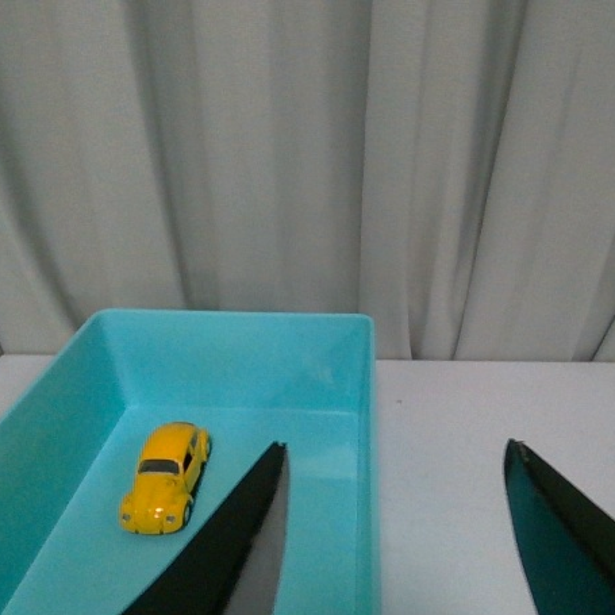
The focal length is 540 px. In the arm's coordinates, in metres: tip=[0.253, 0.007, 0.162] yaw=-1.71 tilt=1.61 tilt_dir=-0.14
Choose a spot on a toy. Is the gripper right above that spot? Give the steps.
Toy: at (165, 476)
Going straight down, the gripper lands: below the picture
Offset right in the picture ≈ -0.131 m
Offset up in the picture ≈ 0.220 m
Picture right, in the arm's axes = (cos(yaw), sin(yaw)) = (cos(-1.71), sin(-1.71)) = (-0.139, -0.990)
Picture up, in the arm's axes = (-sin(yaw), cos(yaw)) = (0.990, -0.139)
Move = offset right × picture right + offset up × picture up = -0.131 × (-0.139, -0.990) + 0.220 × (0.990, -0.139) = (0.236, 0.099) m
Goal = tip + move = (0.253, 0.007) + (0.236, 0.099) = (0.489, 0.106) m
Distance to move = √(0.236² + 0.099²) = 0.256 m
Lined up (within 0.02 m)? 0.256 ≥ 0.02, so no
